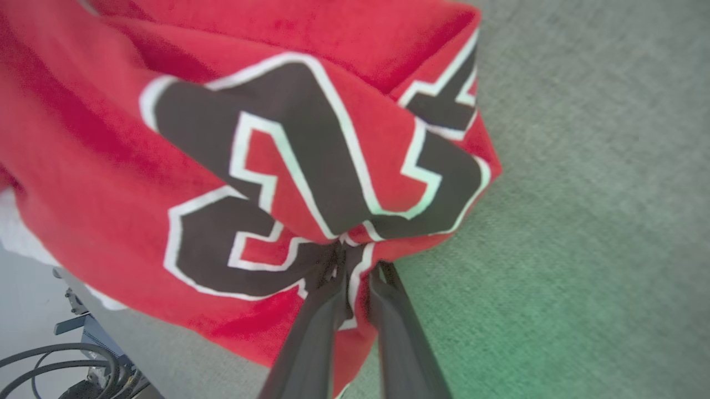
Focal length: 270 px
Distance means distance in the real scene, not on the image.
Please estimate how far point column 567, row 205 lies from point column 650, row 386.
0.069 metres
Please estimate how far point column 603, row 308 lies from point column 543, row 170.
0.048 metres
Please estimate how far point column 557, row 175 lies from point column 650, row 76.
0.037 metres
